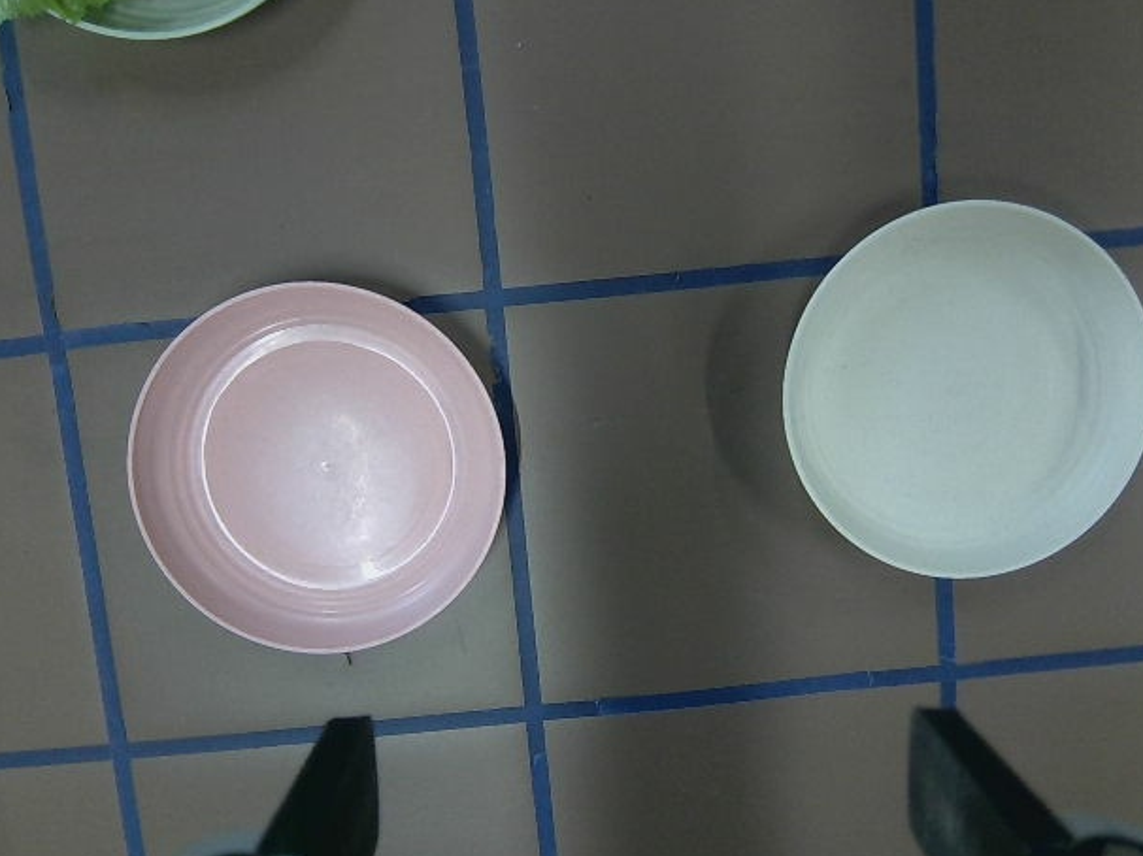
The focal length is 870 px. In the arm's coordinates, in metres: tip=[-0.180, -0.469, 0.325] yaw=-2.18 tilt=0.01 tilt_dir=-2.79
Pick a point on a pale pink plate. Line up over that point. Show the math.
Pale pink plate: at (319, 453)
Where the gripper would land: (586, 453)
Gap right in the picture ≈ -0.150 m
Gap up in the picture ≈ 0.002 m
Picture right, in the arm's axes = (cos(yaw), sin(yaw)) = (cos(-2.18), sin(-2.18)) = (-0.572, -0.820)
Picture up, in the arm's axes = (-sin(yaw), cos(yaw)) = (0.820, -0.572)
Move = gap right × picture right + gap up × picture up = -0.150 × (-0.572, -0.820) + 0.002 × (0.820, -0.572) = (0.087, 0.122) m
Target = tip + move = (-0.180, -0.469) + (0.087, 0.122) = (-0.093, -0.347) m
Length of the move = √(0.087² + 0.122²) = 0.150 m
Lined up to begin with (within 0.02 m)? 0.150 ≥ 0.02, so no
